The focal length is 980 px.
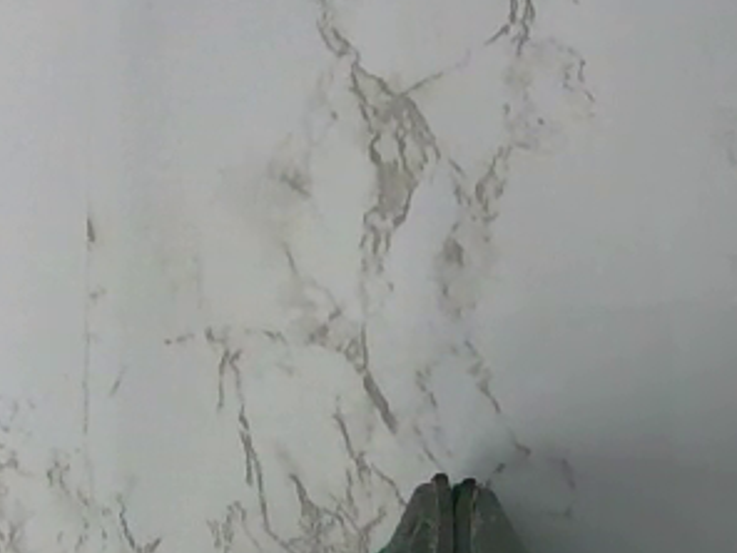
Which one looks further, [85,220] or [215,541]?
[85,220]

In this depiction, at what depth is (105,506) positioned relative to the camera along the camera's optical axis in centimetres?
19.4

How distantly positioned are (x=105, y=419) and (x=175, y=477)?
21 mm

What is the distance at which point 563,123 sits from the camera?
0.506 feet

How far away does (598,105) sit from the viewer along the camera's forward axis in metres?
0.15

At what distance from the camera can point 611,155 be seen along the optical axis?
0.490ft

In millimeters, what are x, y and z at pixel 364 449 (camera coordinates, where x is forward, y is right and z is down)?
(165, 0, 29)

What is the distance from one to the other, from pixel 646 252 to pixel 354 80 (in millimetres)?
63

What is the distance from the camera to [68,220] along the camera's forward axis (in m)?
0.21

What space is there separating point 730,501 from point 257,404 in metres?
0.09

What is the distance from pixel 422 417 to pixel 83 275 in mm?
84

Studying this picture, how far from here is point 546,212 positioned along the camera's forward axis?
0.15m

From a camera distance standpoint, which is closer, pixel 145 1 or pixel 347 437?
pixel 347 437

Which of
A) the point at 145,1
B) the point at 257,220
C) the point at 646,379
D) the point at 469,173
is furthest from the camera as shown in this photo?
the point at 145,1

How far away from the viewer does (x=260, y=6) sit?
191 millimetres

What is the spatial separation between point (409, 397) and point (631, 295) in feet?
0.13

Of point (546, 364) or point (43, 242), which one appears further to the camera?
point (43, 242)

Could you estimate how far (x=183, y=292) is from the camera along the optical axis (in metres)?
0.19

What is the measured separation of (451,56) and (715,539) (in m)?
0.09

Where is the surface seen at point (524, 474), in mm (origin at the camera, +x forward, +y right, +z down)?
(149, 24, 31)

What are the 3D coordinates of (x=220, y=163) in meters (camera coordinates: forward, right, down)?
(0.190, -0.027, -0.021)

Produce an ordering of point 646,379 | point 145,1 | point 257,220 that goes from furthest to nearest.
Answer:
point 145,1
point 257,220
point 646,379

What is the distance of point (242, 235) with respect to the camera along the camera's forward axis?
0.607 feet
